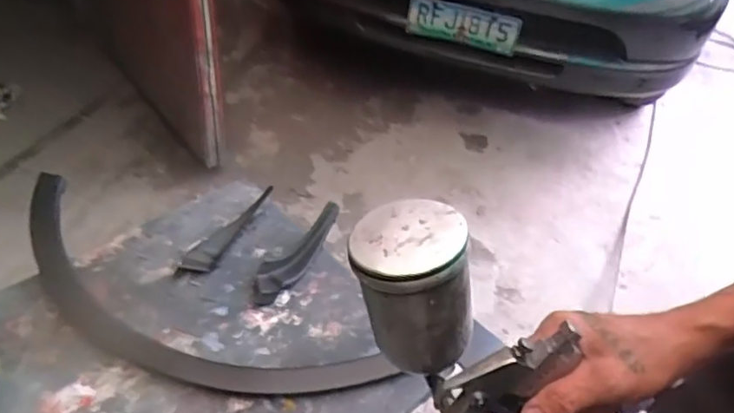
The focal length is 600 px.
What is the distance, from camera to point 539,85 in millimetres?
2015

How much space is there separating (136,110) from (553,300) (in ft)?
5.078

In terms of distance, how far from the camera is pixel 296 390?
31.62 inches

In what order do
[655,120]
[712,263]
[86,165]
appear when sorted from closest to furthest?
[86,165] < [712,263] < [655,120]

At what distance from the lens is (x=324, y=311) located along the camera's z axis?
913mm

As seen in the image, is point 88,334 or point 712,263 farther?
point 712,263

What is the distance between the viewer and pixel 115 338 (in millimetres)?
848

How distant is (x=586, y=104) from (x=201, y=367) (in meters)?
1.742

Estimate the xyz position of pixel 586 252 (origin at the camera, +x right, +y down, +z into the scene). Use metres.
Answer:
(0.726, 0.150, 1.962)

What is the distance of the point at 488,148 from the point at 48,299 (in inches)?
66.07

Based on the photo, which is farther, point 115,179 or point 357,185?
point 357,185

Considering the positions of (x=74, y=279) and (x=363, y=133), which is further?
(x=363, y=133)

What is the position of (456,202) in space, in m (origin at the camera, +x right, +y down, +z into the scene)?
(0.312, -0.013, 2.070)

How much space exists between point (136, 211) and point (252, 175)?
0.402m

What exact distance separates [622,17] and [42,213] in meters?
1.690

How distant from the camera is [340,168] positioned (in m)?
2.053

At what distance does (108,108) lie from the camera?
2057mm

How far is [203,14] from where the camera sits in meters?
1.587

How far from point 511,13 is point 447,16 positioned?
196 mm

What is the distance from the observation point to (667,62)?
1949 millimetres

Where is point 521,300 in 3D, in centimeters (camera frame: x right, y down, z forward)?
(45.1, 27.5, 173.3)

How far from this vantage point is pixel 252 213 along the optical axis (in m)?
1.040

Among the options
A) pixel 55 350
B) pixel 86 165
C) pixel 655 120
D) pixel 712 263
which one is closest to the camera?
pixel 55 350
